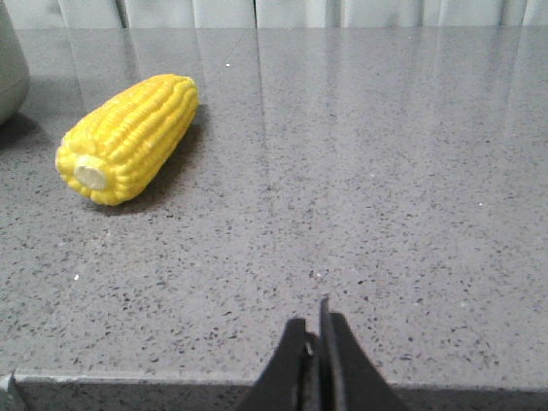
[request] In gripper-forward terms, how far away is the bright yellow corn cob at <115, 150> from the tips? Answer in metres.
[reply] Still 0.157 metres.
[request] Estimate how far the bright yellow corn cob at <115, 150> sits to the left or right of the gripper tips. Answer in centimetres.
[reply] 10.8 centimetres left, more or less.
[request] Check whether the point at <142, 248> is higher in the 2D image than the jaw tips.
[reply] Yes.
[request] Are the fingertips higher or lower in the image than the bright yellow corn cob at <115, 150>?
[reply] The fingertips are lower in the image.
